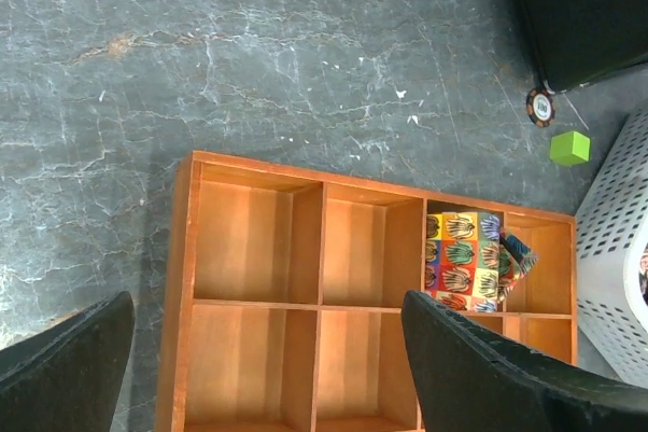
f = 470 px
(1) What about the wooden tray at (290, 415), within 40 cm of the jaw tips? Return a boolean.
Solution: True
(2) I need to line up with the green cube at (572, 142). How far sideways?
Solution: Around 29.8 cm to the right.
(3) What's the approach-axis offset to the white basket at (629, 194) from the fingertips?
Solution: 21.1 cm or so.
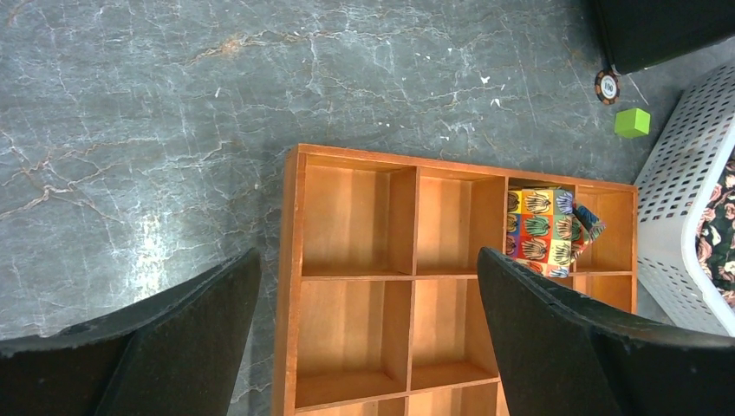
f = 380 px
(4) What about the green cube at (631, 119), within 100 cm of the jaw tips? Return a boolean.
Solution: True
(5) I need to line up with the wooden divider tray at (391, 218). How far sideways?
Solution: Around 1.7 cm to the right.
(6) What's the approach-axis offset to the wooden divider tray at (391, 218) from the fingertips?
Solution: 11.0 cm or so.
